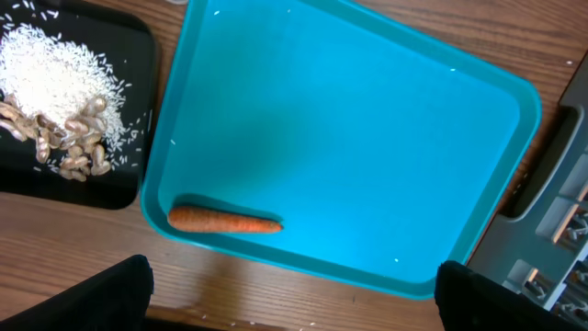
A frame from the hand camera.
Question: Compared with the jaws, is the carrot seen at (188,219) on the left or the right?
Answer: Left, as far as I can tell.

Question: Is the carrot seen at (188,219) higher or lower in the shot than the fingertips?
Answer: In the shot, the carrot seen at (188,219) appears higher than the fingertips.

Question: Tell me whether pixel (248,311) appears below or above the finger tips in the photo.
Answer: Pixel (248,311) appears below the finger tips in the photo.

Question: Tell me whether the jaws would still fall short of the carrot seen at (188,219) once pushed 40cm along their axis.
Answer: no

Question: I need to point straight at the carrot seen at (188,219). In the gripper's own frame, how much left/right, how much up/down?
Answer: Shift 11.6cm to the left and 12.3cm down.

